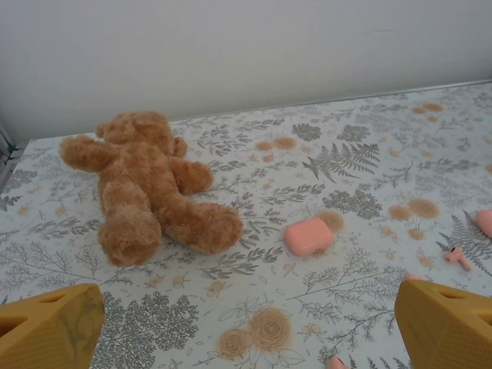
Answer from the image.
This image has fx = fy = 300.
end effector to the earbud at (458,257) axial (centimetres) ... 23.0
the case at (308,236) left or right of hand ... right
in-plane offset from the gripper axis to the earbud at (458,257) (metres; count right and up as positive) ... 0.263, -0.169
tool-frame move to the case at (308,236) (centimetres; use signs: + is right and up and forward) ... 7.9, -15.4, 25.3
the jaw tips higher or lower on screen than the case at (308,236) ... lower
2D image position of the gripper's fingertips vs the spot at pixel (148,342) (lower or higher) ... higher
